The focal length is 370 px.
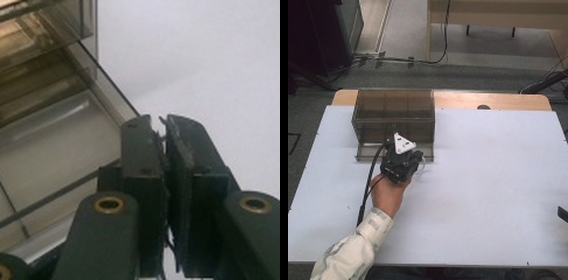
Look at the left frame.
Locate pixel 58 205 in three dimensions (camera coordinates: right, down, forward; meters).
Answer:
(-0.036, 0.029, 0.164)

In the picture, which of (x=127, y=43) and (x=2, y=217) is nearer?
(x=2, y=217)

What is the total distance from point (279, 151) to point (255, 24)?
0.115m

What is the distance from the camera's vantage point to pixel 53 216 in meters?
0.169

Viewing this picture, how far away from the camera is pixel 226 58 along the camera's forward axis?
0.849 feet

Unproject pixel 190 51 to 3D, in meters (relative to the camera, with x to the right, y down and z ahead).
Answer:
(0.035, -0.061, 0.260)

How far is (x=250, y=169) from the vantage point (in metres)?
0.207

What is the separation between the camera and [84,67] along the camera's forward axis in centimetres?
22.7

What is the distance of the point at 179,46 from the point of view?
0.860 ft

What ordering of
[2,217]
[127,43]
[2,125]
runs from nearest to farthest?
[2,217] < [2,125] < [127,43]

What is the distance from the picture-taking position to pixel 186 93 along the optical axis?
0.237 metres

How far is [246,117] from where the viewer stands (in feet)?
0.753

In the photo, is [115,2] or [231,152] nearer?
[231,152]

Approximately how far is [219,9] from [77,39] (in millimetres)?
141

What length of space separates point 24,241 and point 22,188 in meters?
0.028

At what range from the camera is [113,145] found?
0.207 meters

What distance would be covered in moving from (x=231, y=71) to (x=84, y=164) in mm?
121

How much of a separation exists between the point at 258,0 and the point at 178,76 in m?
0.115

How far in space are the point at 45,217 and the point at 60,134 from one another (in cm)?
5.8

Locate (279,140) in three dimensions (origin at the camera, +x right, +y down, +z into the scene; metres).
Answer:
(0.081, 0.001, 0.221)

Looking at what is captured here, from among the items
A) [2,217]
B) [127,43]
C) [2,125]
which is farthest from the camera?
[127,43]

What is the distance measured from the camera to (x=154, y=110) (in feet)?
0.741

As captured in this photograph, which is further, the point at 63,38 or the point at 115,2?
the point at 115,2
